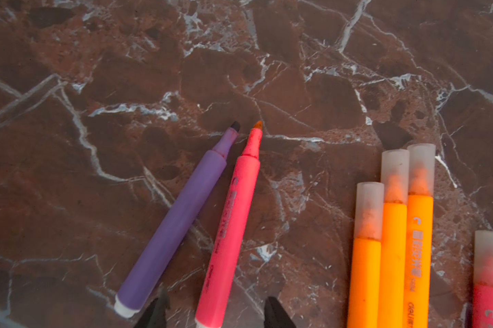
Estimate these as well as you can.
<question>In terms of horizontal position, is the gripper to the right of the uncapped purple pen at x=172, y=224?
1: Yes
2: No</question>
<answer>1</answer>
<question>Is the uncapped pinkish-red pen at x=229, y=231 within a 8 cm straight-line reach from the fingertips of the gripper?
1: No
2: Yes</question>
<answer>2</answer>
